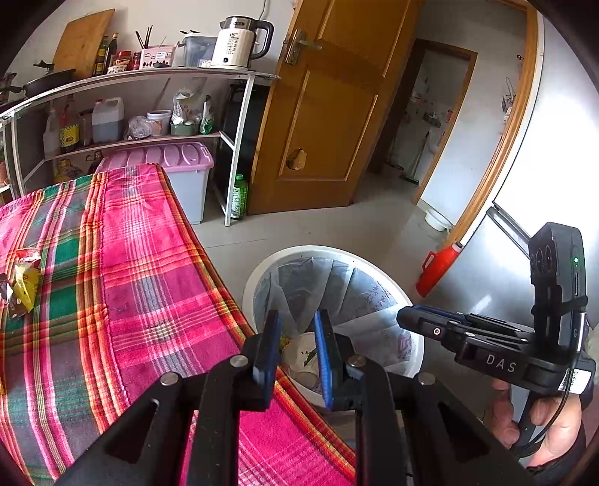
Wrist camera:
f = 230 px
Question: Calculate the distance from the white shelf rack at x=242, y=119 to the green bottle at x=239, y=196.
A) 38.5 cm
B) 17.9 cm
C) 8.3 cm
D) 3.9 cm
Answer: A) 38.5 cm

Question: Is the green bottle at x=239, y=196 or is the white trash bin at x=262, y=269 the farther one from the camera?
A) the white trash bin
B) the green bottle
Answer: B) the green bottle

Question: Of the white cup at x=303, y=355 and the pink plaid cloth at x=131, y=261, which has the smaller depth?
A) the white cup
B) the pink plaid cloth
Answer: B) the pink plaid cloth

Question: Of the two, the wooden door at x=329, y=112 and the pink-lidded storage box at x=187, y=175, which is closest to the camera?
A) the pink-lidded storage box
B) the wooden door
Answer: A) the pink-lidded storage box

